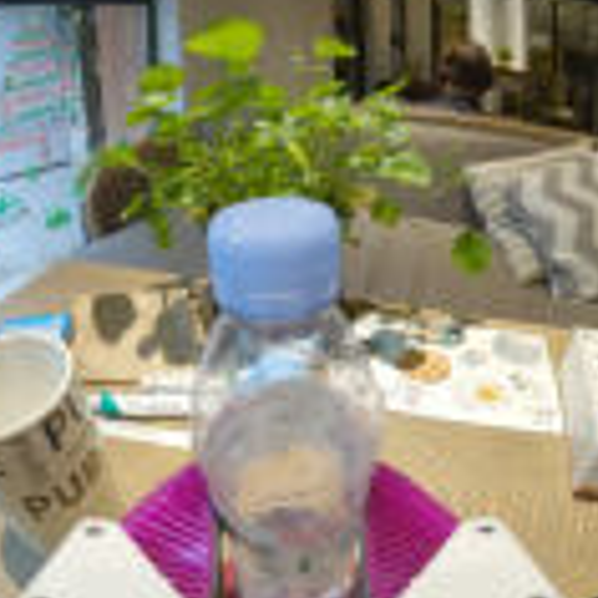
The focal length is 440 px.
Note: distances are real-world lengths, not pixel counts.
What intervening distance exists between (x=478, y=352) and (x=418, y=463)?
0.528 ft

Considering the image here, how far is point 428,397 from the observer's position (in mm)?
363

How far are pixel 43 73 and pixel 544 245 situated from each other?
1528 millimetres

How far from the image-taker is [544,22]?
154.36 inches

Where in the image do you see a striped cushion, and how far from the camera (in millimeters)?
(565, 215), 954 millimeters

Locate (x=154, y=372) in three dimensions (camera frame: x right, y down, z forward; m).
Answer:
(-0.132, 0.068, 0.387)

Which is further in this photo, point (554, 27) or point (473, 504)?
point (554, 27)

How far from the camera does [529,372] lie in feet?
1.259

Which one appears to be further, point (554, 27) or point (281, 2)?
point (554, 27)

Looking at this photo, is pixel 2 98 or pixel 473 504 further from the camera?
pixel 2 98

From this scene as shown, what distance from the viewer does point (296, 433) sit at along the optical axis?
0.093 meters

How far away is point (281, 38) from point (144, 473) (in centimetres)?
256.8

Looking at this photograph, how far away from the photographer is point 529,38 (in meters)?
4.106

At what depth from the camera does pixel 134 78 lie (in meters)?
1.500

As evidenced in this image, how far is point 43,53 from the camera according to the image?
41.45 inches

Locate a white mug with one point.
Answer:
(17, 423)

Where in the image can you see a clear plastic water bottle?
(286, 407)

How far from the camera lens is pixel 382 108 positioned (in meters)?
0.341

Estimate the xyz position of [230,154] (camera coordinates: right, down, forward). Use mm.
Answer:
(-55, -117, 343)

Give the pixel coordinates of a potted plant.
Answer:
[260,129]

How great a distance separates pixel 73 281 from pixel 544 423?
0.594 meters
